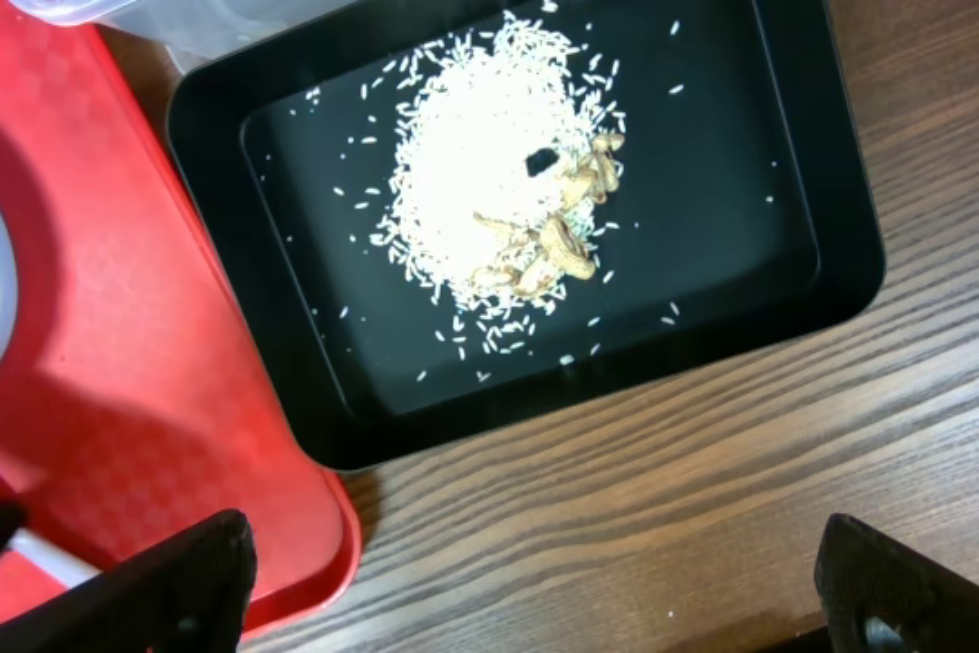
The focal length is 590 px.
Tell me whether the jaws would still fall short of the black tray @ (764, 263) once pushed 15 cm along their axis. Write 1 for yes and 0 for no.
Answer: 1
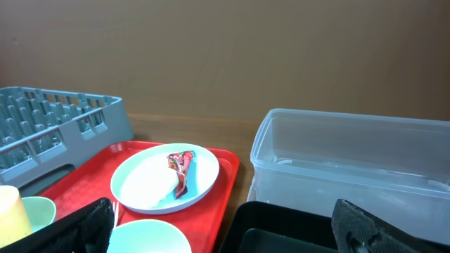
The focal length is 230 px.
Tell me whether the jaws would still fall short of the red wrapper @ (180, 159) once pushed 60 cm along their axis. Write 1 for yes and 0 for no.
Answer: 0
